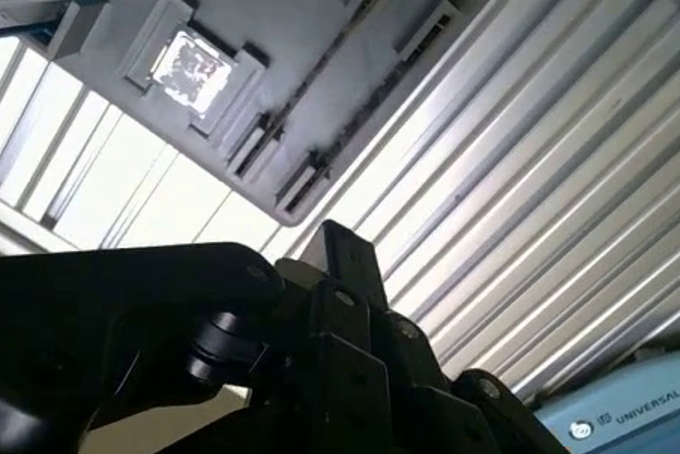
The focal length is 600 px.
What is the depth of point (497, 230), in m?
0.38
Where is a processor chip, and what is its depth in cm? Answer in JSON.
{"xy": [192, 71], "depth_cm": 31.9}
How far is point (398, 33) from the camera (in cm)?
31.7
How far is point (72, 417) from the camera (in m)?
0.07
